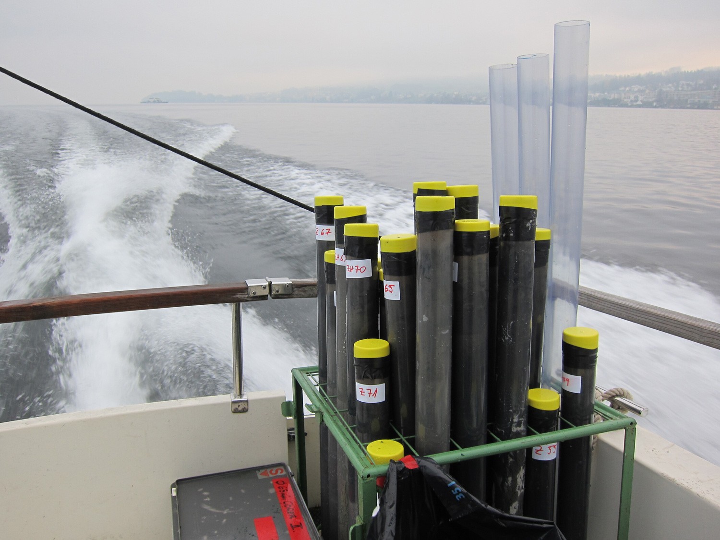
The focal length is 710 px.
Quick check: width of the clear plastic tube at pixel (565, 188)?
[A] 6 centimetres
[B] 10 centimetres
A
Confirm or deny: the sediment core tube at pixel (512, 342) is wider than 2 centimetres.
[A] No
[B] Yes
B
What distance separates the clear plastic tube at pixel (565, 188) from the sediment core tube at pixel (512, 342)?
[A] 37 centimetres
[B] 65 centimetres
A
Tell me how far into the scene the clear plastic tube at pixel (565, 188) sits, measured from the camera.
[A] 98 centimetres
[B] 138 centimetres
B
what is distance of the sediment core tube at pixel (512, 342) to the camera
[A] 12 centimetres
[B] 119 centimetres
[C] 25 centimetres
[D] 55 centimetres
B
